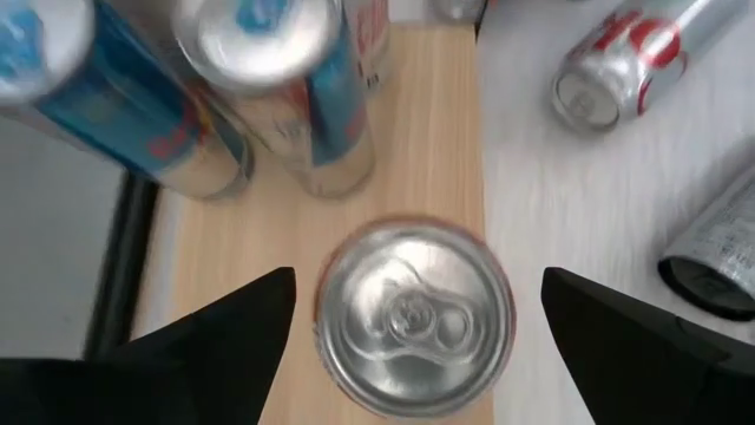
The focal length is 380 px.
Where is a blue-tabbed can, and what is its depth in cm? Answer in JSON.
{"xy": [79, 69], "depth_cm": 11.7}
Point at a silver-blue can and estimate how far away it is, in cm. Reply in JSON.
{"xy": [268, 47], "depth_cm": 11.0}
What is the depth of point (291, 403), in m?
0.213
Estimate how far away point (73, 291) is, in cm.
27.4
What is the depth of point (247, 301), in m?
0.081
